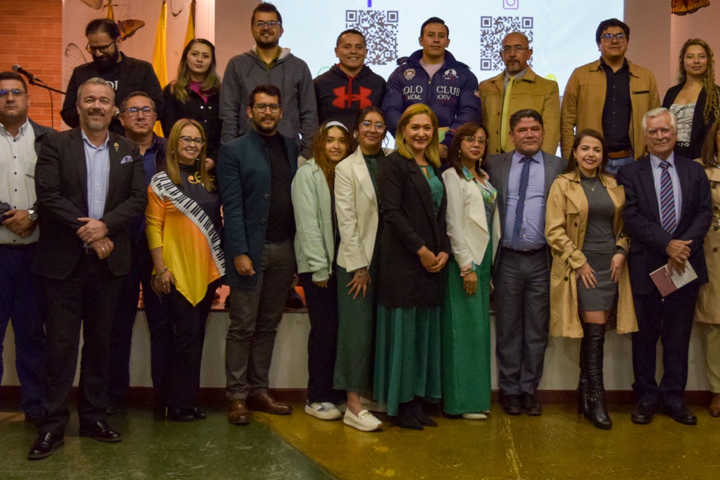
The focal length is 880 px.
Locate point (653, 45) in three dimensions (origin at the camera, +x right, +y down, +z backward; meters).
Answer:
(2.53, -1.67, -7.26)

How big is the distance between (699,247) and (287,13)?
165 inches

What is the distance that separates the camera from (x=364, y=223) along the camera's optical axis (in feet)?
14.3

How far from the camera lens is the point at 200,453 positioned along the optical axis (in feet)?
13.6

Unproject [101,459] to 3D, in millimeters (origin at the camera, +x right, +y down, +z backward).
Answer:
(-1137, 967, -4089)

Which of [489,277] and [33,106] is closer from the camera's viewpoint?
[489,277]

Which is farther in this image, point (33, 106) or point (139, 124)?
point (33, 106)

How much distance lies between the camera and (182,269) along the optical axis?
4.40 m

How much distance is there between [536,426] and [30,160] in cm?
277

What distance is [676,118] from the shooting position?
188 inches

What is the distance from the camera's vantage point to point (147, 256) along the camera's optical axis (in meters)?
4.58

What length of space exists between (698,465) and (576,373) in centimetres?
108

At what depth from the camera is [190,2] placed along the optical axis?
9609mm

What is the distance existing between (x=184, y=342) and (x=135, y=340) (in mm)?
589

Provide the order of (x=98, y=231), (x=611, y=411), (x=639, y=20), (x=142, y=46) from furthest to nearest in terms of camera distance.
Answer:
1. (x=142, y=46)
2. (x=639, y=20)
3. (x=611, y=411)
4. (x=98, y=231)

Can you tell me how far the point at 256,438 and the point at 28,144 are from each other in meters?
1.76

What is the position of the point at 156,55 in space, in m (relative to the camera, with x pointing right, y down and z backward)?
(-2.15, -1.97, -9.46)

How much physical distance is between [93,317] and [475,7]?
4.26 metres

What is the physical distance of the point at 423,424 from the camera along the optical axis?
14.6 feet

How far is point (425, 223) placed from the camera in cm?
428

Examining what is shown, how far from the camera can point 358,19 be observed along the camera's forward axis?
23.5ft

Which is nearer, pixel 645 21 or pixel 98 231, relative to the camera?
pixel 98 231

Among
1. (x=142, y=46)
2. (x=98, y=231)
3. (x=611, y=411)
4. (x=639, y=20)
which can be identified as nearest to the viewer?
(x=98, y=231)
